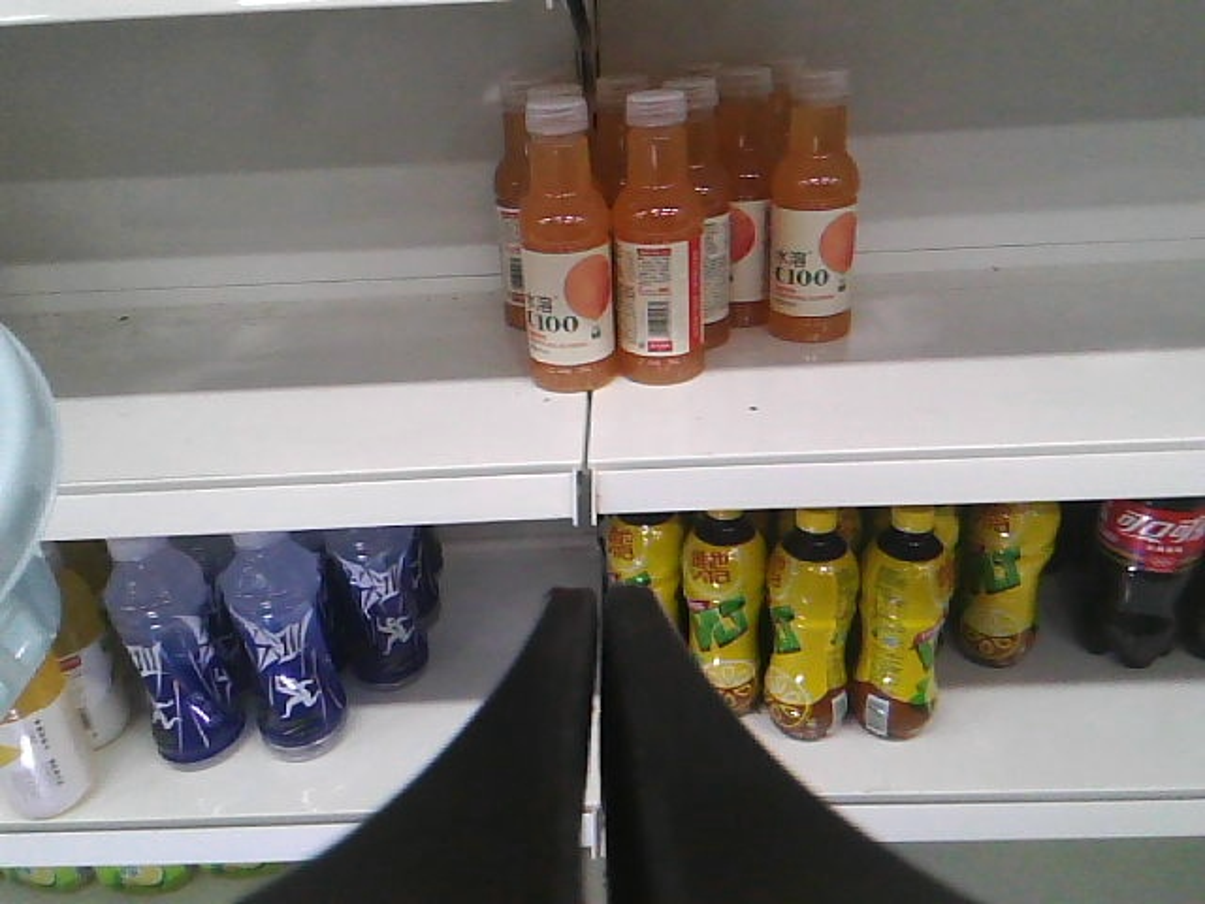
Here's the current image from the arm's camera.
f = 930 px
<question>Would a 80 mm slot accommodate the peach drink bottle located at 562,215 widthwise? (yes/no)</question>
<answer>yes</answer>
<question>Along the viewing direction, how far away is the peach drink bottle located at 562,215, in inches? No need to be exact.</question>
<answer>24</answer>
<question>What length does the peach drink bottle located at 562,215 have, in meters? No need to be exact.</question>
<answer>0.20</answer>
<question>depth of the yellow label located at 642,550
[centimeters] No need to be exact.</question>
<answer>74</answer>
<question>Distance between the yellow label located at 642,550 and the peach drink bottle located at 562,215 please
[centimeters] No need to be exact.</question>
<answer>28</answer>
